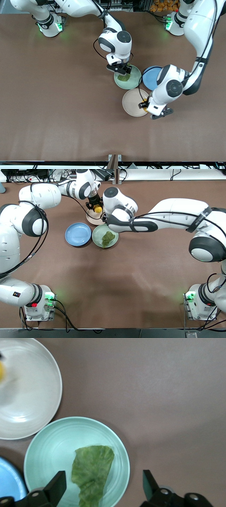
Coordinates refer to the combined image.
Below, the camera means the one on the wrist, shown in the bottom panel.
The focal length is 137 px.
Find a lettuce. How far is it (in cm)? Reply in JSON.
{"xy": [92, 470], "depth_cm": 25.0}
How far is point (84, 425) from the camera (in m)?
0.255
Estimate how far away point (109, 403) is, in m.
0.265
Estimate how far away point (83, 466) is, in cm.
25.3
